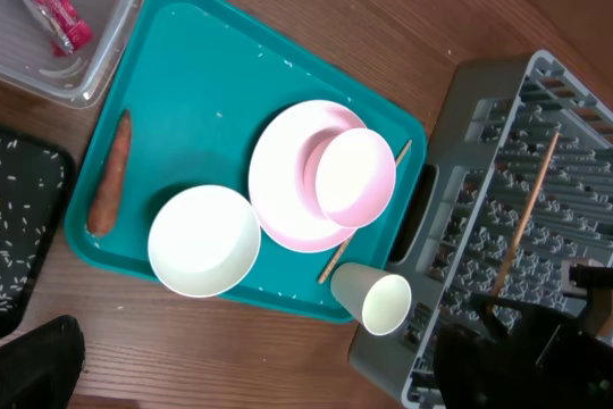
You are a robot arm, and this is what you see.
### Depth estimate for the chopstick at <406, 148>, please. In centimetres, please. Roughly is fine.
53 centimetres

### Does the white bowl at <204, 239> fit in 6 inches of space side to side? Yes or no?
yes

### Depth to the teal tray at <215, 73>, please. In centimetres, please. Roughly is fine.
40 centimetres

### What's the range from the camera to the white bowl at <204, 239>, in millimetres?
407 millimetres

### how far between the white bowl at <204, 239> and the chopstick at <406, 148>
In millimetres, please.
318 millimetres

